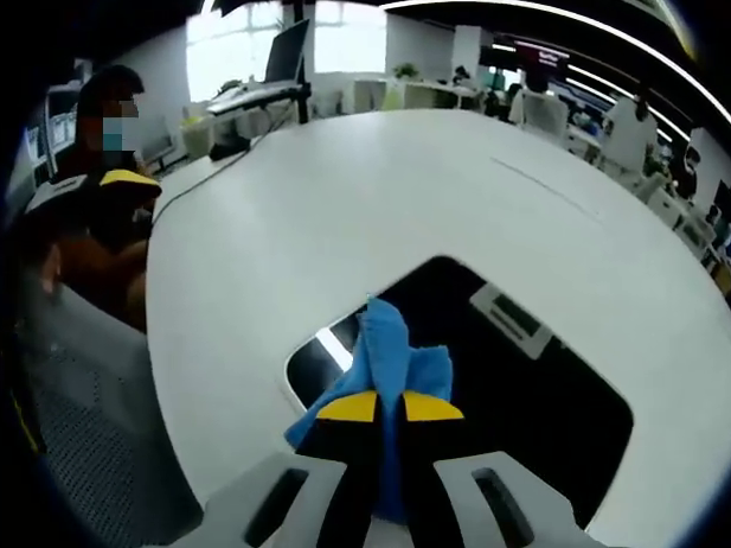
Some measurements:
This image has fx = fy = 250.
blue cleaning cloth (x, y) = column 392, row 346
